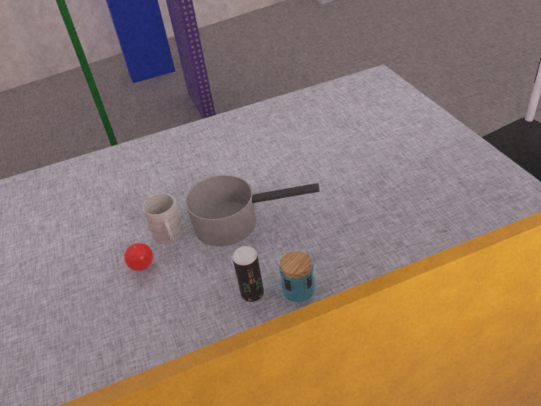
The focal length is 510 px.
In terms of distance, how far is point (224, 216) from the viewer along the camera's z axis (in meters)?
1.35

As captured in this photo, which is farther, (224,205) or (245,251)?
(224,205)

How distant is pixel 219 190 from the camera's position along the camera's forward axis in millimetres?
1365

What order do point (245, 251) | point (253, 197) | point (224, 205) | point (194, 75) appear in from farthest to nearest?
1. point (194, 75)
2. point (224, 205)
3. point (253, 197)
4. point (245, 251)

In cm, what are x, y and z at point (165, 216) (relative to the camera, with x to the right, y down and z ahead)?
(-25.8, 3.4, 124.6)

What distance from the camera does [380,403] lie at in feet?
2.68

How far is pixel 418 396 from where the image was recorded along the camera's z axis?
0.86m

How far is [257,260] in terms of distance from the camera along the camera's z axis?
106.9cm

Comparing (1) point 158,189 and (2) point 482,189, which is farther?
(1) point 158,189

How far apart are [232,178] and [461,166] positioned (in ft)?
2.08

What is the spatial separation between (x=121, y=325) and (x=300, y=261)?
42.4 centimetres

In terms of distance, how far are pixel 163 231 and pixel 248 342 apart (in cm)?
73.8

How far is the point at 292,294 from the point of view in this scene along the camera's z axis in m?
1.10

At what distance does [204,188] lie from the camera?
4.400ft

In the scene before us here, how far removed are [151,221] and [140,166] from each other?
1.200ft

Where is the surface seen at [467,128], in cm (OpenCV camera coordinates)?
(59.6, -22.3, 153.4)

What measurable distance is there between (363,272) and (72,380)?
2.173ft

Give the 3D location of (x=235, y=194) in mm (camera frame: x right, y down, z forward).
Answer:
(-94, -24, 1367)

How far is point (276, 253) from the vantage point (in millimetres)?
1240

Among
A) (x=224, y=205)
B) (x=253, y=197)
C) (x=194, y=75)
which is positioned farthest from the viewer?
(x=194, y=75)

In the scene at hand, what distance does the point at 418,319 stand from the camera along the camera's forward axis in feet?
2.28

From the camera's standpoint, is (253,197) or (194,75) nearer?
(253,197)

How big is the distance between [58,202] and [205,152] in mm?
454
